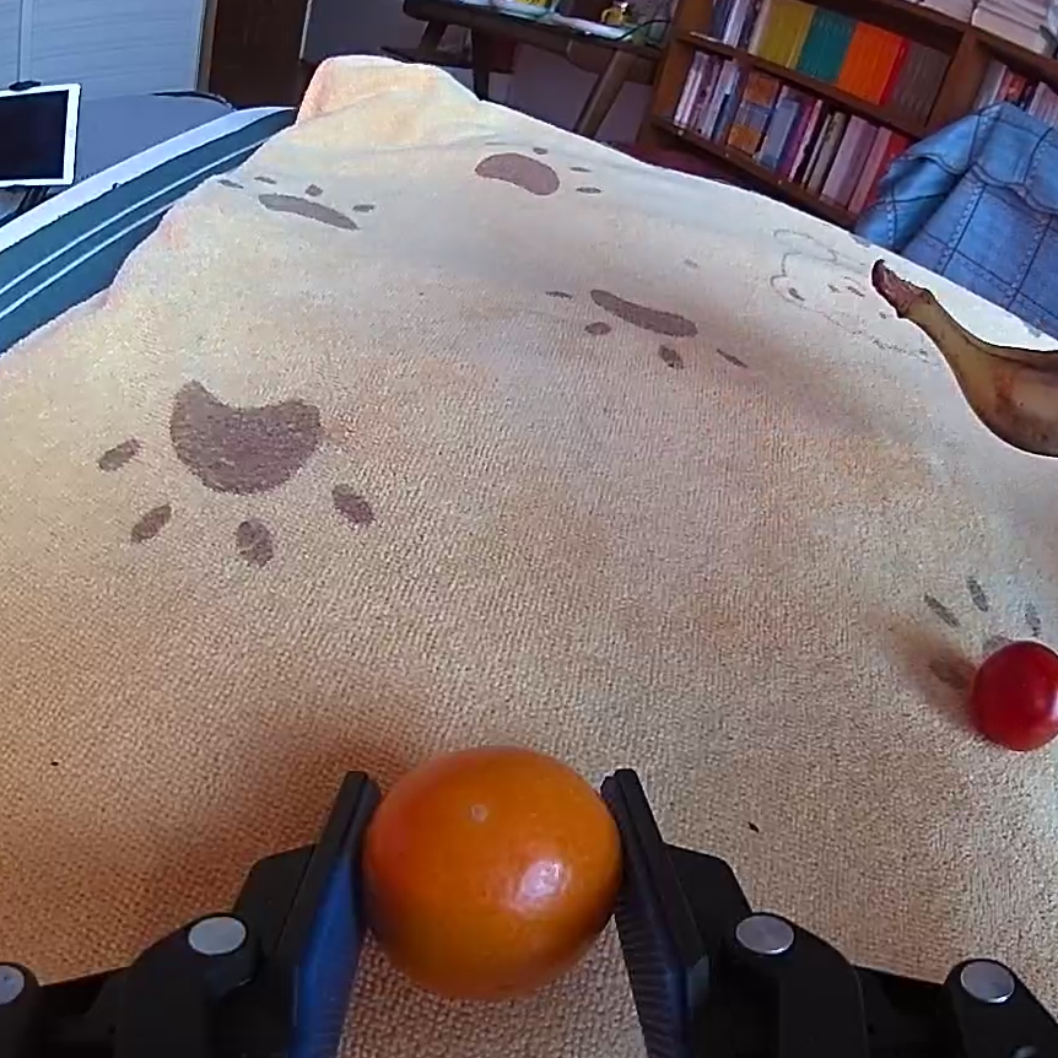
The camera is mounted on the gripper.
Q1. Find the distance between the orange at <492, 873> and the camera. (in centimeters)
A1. 9.0

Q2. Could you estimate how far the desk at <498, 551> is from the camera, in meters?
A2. 0.176

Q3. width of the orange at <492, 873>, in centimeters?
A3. 3.5

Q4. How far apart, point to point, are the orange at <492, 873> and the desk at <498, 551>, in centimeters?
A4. 9.7

